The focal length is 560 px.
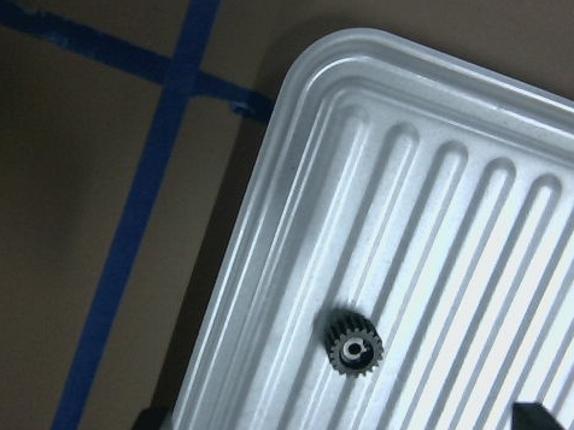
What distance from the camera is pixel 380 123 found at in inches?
7.98

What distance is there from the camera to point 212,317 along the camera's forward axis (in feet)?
0.697

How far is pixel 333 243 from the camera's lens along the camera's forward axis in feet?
0.695

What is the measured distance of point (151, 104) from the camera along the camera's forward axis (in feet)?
0.651

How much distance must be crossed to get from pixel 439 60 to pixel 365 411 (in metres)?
0.141

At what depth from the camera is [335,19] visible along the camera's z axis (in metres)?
0.196

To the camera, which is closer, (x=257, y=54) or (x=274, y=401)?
(x=257, y=54)

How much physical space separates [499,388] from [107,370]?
0.159 metres

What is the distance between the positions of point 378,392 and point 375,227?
0.228ft

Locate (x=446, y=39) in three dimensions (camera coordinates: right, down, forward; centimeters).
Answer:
(5.8, -6.4, 20.0)

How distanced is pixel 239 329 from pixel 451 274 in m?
0.086

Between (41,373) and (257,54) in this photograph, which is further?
(41,373)

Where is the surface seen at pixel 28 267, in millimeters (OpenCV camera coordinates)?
(-96, 20, 209)

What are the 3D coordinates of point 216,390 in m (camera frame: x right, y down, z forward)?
(-0.028, 0.070, 0.223)

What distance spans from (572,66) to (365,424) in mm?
162

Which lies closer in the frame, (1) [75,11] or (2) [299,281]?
(1) [75,11]

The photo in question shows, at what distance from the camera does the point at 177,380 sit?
223 mm

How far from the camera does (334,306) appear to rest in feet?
0.714

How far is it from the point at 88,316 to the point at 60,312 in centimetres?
1.0

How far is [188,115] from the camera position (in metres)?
0.200

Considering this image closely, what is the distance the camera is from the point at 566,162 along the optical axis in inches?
8.25
